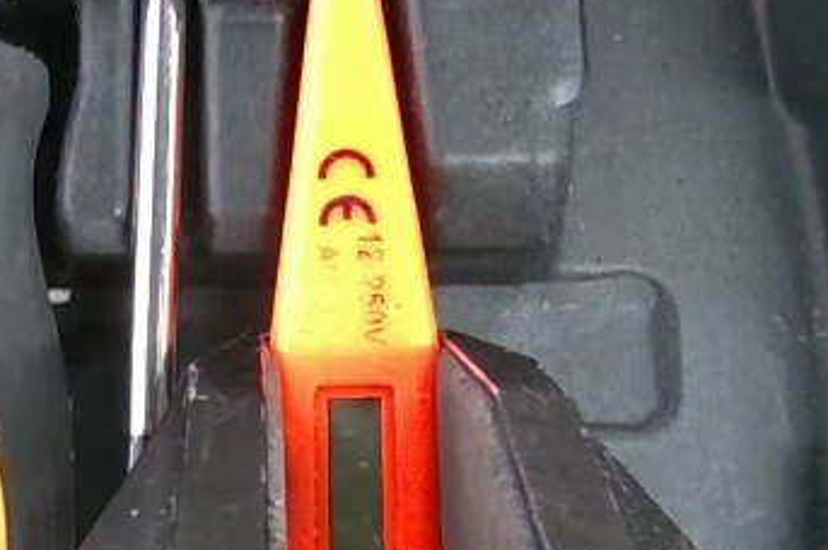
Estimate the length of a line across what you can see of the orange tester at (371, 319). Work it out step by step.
Real size ~ 1.6 cm
Opposite edges: (270, 323), (434, 318)
Apparent size = sqrt((434 - 270)**2 + (323 - 318)**2) = 164 px
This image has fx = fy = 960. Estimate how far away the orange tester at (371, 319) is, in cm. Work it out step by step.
Depth = focal length * real size / apparent size = 960 * 1.6 / 164 = 9.4 cm
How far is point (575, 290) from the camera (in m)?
0.117
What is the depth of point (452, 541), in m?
0.087
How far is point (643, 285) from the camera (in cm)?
11.7
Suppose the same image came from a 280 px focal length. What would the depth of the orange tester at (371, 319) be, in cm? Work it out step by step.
Depth = focal length * real size / apparent size = 280 * 1.6 / 164 = 2.7 cm
